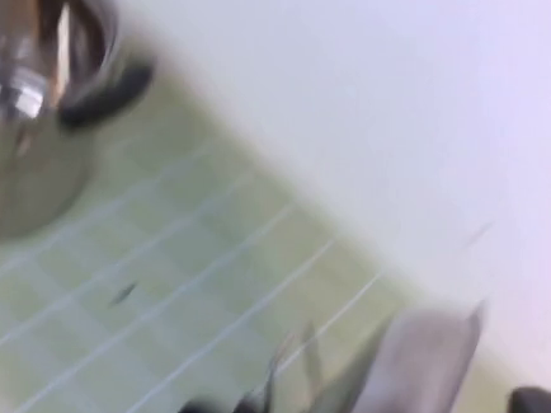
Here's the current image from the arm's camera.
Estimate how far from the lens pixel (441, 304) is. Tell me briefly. From where the picture was taken, pixel (441, 304) is about 0.614 meters away.
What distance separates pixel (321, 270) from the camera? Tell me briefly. In camera coordinates, pixel (321, 270) has a depth of 0.606 meters.
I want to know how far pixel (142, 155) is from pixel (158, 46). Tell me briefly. The straight-line distance between pixel (142, 155) and pixel (158, 46) is 0.115 meters.
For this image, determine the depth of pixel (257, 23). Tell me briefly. Along the camera's viewing axis, pixel (257, 23) is 0.615 meters out.
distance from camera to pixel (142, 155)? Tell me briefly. Pixel (142, 155) lies at roughly 0.661 meters from the camera.
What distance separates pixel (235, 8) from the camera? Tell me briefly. Pixel (235, 8) appears at a camera distance of 0.623 meters.
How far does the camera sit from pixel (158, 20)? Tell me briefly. The distance from the camera to pixel (158, 20) is 0.694 meters.
